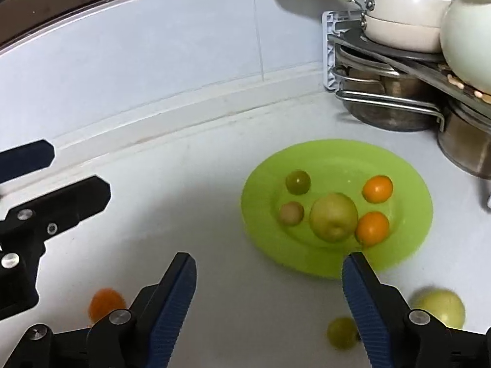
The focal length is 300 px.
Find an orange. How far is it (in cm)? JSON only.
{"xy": [372, 231], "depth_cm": 28.2}
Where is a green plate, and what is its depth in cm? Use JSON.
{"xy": [337, 165], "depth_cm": 40.4}
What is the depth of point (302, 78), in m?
0.57
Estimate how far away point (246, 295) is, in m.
0.27
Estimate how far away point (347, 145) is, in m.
0.41
